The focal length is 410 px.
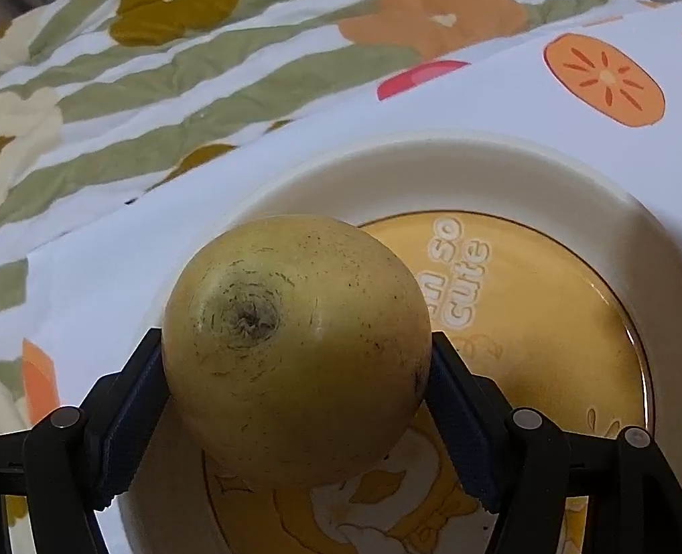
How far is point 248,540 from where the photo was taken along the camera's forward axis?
0.365 ft

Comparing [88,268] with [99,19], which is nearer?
[88,268]

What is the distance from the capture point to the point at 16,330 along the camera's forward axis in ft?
1.197

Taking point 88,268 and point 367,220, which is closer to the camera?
point 367,220

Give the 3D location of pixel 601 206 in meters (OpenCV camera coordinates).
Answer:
(0.094, -0.022, 0.125)

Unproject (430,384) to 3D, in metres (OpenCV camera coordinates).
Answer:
(0.023, 0.028, 0.102)

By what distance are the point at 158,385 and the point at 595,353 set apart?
140mm

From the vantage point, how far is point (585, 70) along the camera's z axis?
19.3 centimetres

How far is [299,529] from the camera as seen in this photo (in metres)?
0.114

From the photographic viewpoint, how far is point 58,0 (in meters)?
0.582

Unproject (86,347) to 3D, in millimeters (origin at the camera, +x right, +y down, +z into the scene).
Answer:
(-107, 33, 151)

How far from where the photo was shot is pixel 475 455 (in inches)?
3.01

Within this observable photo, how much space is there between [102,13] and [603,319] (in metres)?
0.883

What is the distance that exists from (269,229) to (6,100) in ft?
2.424

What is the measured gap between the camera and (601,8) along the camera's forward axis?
0.458 m

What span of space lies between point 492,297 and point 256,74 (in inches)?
17.74

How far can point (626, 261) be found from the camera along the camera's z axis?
0.125 metres

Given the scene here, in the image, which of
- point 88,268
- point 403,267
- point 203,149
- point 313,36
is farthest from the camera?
point 313,36

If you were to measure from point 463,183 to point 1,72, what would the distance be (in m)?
0.995

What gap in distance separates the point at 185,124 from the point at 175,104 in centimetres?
4.5

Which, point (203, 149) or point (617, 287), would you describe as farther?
point (203, 149)

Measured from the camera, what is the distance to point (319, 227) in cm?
9.5

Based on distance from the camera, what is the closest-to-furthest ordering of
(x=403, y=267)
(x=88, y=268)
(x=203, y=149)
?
(x=403, y=267) < (x=88, y=268) < (x=203, y=149)
